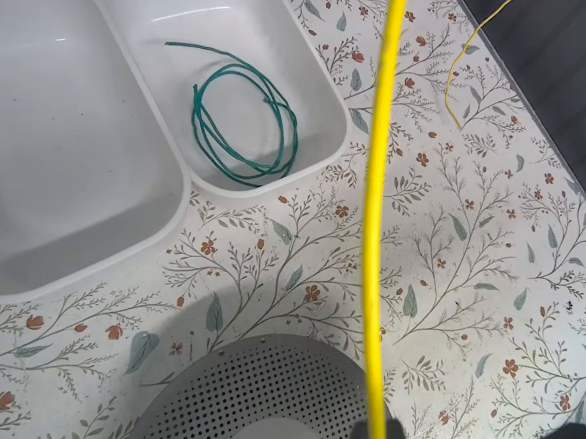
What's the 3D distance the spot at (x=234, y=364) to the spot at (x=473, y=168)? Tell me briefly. Roughly 360 mm in a straight line.
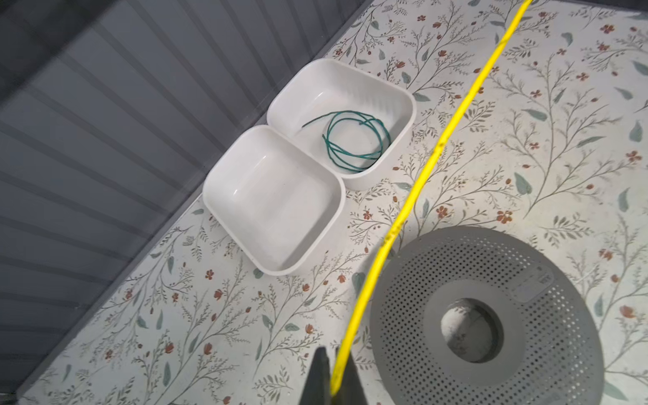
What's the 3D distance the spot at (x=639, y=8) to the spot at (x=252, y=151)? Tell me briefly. Roughly 690 mm in a straight line.
